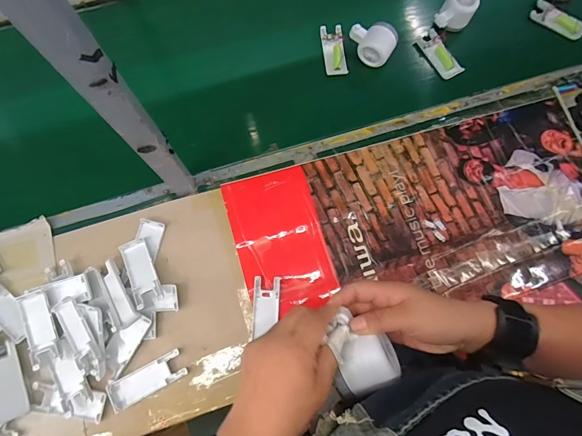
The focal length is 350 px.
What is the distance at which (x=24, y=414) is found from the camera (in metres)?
0.48

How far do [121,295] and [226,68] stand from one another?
0.59 meters

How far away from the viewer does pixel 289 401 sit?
0.876 feet

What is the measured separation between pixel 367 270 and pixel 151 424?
1.273ft

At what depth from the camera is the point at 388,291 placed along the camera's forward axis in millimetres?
334

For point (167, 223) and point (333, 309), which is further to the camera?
point (167, 223)

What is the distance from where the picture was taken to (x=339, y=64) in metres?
0.65

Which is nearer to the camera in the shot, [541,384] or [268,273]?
[541,384]

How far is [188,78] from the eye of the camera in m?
0.85

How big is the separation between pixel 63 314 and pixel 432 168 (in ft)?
2.05

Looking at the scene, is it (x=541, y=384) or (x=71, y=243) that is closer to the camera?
(x=541, y=384)

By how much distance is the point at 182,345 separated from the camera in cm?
52.2

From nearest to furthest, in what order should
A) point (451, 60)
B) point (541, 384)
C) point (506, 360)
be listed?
point (541, 384) → point (506, 360) → point (451, 60)

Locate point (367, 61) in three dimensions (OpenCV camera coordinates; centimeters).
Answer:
(14.1, -29.0, 64.9)

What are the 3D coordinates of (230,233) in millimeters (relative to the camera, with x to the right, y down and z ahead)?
(-97, 24, 563)

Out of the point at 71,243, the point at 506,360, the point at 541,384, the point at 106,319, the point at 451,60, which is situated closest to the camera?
the point at 541,384

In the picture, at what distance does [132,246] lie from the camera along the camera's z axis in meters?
0.54

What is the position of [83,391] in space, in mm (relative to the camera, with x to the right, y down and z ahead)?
(-292, 245, 493)

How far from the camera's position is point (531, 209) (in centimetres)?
60.1

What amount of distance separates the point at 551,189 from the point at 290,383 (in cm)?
59.5

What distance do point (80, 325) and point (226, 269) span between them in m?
0.22

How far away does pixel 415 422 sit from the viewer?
21.2cm

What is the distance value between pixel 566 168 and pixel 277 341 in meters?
0.63
